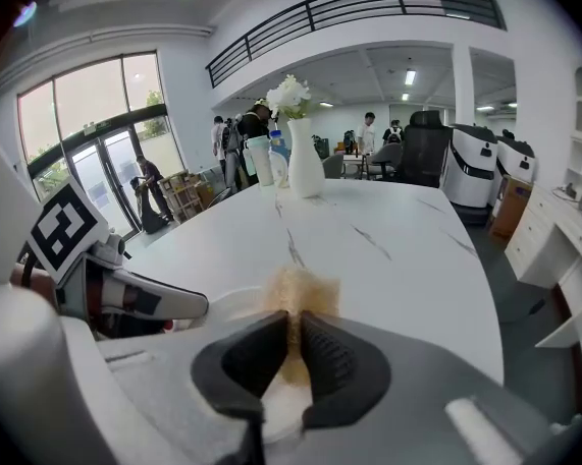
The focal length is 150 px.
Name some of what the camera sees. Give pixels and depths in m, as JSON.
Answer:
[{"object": "plate", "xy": [236, 302], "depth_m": 0.169}]

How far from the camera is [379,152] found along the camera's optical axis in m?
1.40

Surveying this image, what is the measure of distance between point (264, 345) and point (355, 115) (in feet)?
21.81

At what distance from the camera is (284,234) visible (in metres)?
0.29

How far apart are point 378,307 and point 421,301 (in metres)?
0.05

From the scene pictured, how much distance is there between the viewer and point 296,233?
28.7 centimetres

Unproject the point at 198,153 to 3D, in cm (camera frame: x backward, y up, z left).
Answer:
(-328.9, 199.2, 233.1)

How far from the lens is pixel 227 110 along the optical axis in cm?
346.2

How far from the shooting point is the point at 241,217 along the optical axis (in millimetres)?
396

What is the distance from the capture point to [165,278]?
0.775ft

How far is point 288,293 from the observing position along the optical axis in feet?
0.37

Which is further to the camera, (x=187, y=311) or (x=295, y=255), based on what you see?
(x=295, y=255)

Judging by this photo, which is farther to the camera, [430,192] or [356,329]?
[430,192]

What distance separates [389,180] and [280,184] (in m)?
1.36

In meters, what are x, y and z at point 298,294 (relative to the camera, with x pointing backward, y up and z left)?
(-0.110, -0.047, -0.005)

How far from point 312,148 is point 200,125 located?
4.39 meters

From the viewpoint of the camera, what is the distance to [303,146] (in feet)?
1.17

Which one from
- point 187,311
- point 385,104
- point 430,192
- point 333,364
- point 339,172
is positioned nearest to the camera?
point 333,364
